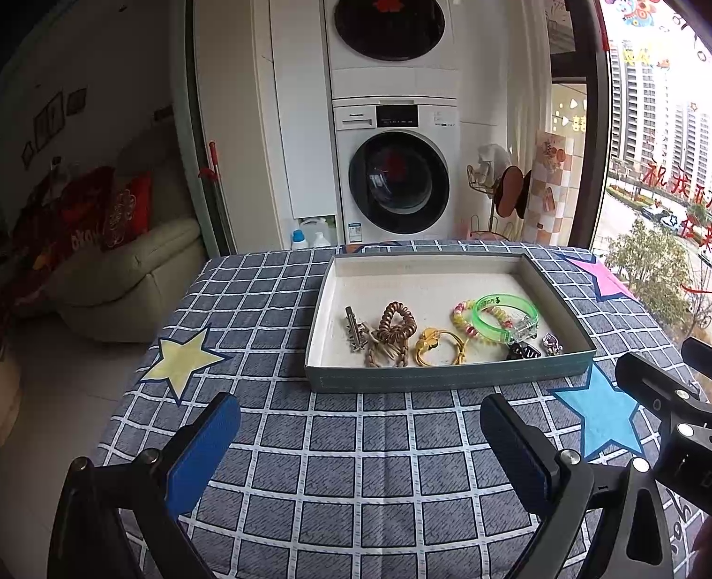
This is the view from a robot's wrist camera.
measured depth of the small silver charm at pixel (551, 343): 26.3cm.
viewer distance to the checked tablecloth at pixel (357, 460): 19.3cm.
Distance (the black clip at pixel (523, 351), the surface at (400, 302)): 14.4cm.
